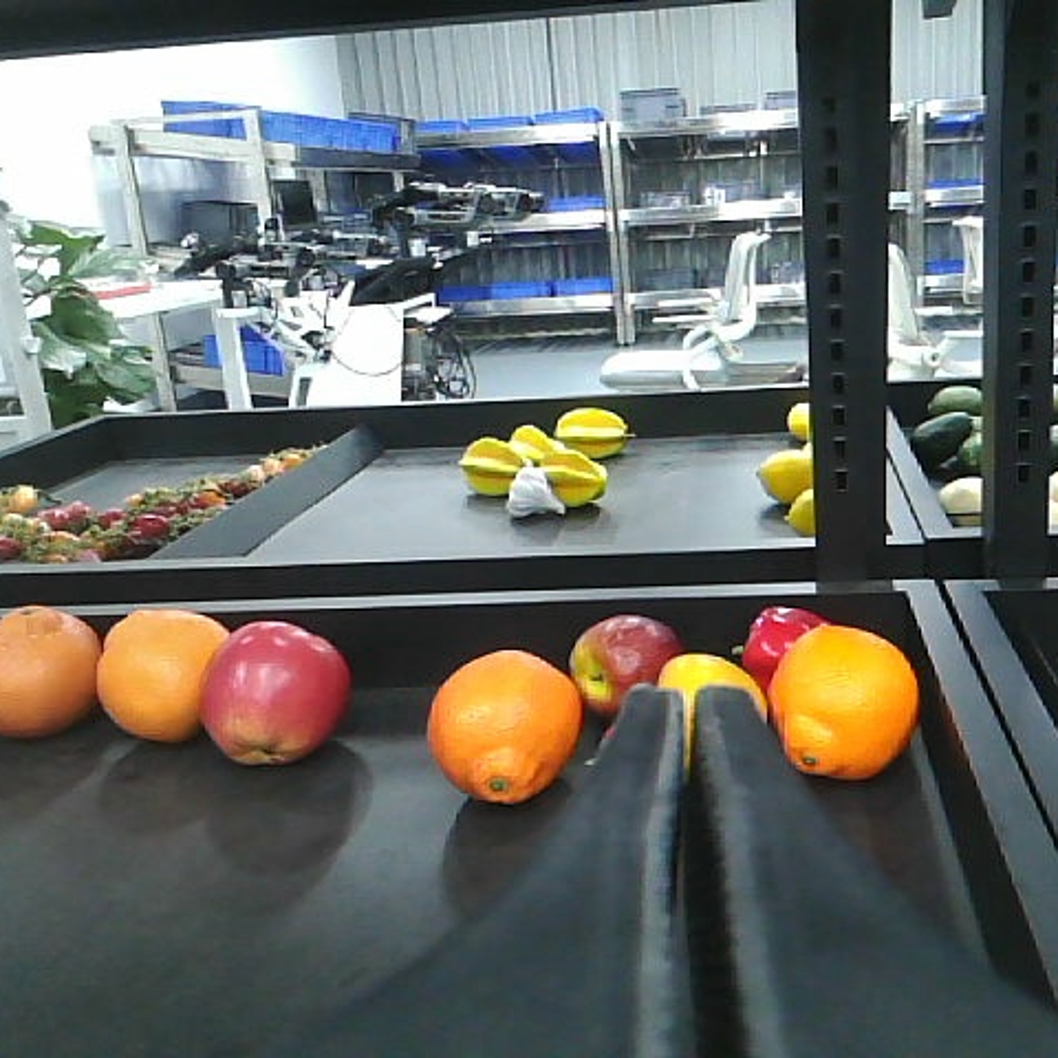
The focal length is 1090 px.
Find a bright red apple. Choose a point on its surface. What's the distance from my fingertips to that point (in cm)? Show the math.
Where the fingertips would meet: at (694, 767), depth ≈ 12.0 cm
Bright red apple: at (276, 693), depth ≈ 71.3 cm
Ahead = object depth - fingertip depth = 71.3 - 12.0 = 59.3 cm
Right of the fingertips ≈ -27.1 cm
Down from the fingertips ≈ 9.9 cm
Distance = √(ahead² + right² + down²) = √(59.3² + (-27.1)² + 9.9²) = 65.9 cm
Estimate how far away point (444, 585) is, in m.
0.942
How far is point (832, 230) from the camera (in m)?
0.766
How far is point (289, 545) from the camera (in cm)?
119.7
